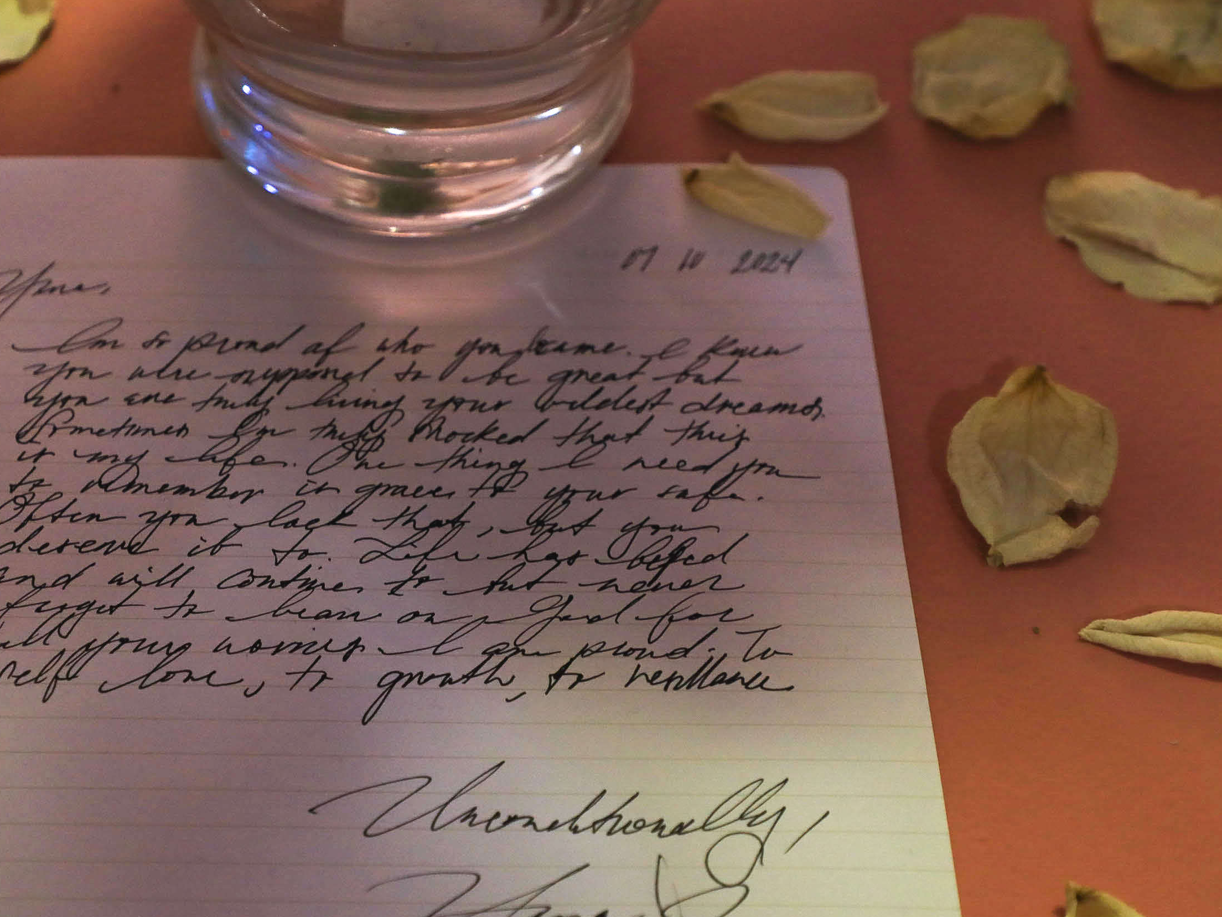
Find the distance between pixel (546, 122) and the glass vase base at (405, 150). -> around 32 mm
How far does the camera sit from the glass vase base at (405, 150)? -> around 375 mm
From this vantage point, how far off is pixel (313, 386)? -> around 368 mm
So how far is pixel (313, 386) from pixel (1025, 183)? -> around 175 mm
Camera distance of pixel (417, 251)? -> around 386 mm
